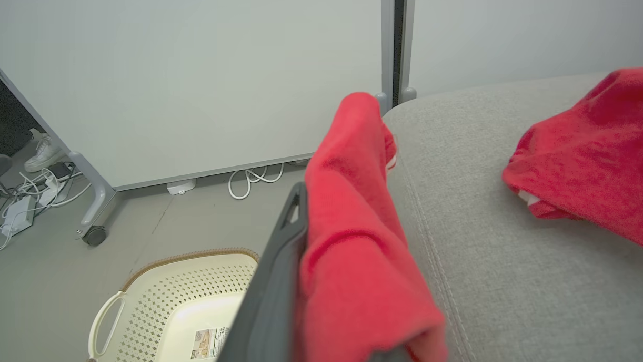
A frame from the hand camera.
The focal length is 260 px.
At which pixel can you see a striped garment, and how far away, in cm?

I don't see a striped garment.

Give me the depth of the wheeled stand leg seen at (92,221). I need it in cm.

The estimated depth of the wheeled stand leg seen at (92,221) from the camera is 77.2 centimetres.

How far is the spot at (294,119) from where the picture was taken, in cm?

The range from the camera to the spot at (294,119) is 74.4 centimetres.

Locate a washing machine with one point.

I don't see a washing machine.

